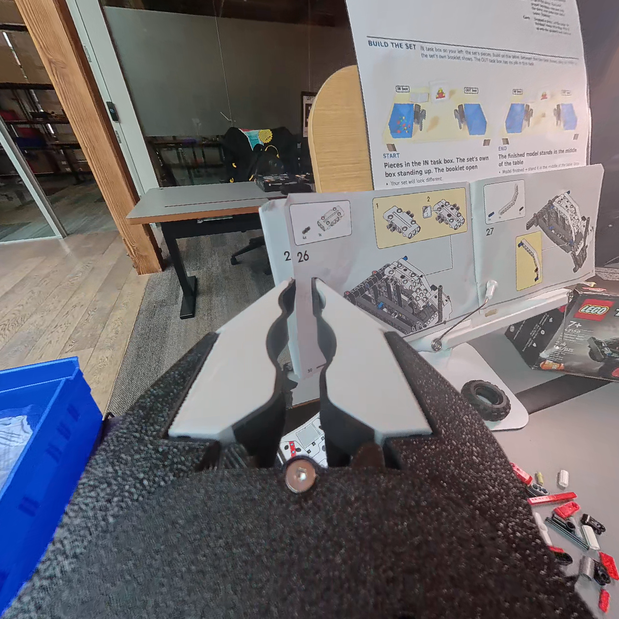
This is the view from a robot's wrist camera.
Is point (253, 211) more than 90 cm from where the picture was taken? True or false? True
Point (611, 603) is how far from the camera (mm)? 213 mm
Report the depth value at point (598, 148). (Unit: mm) 444 mm
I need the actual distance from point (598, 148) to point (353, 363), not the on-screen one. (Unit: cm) 66.8 cm
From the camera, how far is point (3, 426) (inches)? 11.3 in
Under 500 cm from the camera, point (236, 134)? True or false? True
